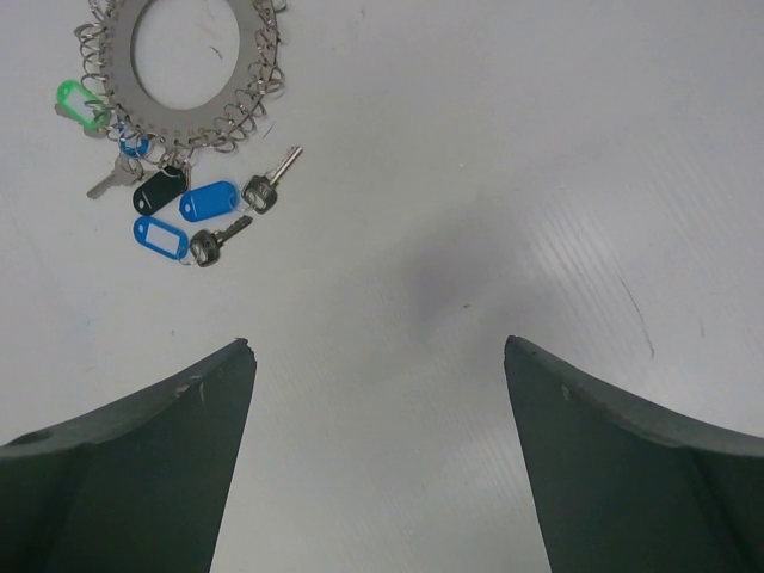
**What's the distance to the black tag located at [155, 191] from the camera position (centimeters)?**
33.2

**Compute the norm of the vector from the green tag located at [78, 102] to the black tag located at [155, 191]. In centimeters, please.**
9.7

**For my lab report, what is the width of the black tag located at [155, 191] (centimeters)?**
2.3

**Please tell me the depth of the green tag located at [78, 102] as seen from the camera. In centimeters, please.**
34.5

